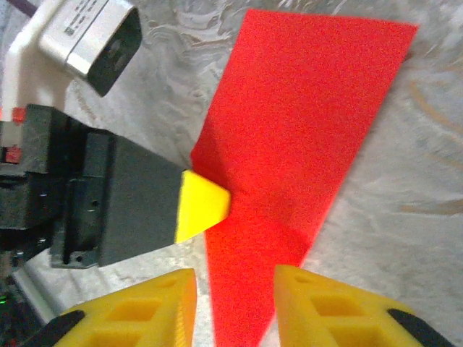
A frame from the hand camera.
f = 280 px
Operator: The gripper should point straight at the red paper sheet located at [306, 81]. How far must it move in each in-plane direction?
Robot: 1 in to the right; 2 in up
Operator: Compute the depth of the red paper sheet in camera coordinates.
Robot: 5 in
